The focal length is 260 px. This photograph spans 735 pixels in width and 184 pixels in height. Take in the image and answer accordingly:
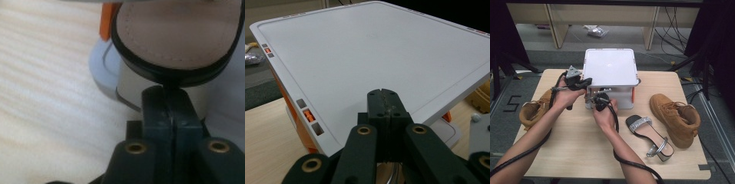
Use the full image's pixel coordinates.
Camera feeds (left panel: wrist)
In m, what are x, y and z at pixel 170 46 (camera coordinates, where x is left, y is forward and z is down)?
(-0.018, 0.092, -0.017)

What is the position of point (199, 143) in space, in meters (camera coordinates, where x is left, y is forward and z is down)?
(-0.022, 0.072, 0.015)

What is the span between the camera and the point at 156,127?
78 mm

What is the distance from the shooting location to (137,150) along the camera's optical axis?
2.81 inches

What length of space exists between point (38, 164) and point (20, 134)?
0.078 ft

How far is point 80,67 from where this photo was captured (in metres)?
0.177

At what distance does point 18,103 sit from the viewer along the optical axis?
0.172m

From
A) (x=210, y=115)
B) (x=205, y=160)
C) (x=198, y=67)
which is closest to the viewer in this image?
(x=205, y=160)

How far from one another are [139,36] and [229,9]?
1.50 inches

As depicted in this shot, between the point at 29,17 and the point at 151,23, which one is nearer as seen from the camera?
the point at 151,23

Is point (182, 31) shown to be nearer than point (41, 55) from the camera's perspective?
Yes

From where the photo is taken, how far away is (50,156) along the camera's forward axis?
154 millimetres

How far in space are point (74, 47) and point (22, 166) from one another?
0.086 m

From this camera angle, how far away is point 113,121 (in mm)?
157

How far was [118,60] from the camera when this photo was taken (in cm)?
16.3

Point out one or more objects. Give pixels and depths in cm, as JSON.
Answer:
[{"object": "silver sandal", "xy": [178, 36], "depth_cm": 9.3}]

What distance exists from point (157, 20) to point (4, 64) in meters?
0.132

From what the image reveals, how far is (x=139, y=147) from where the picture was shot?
0.236ft
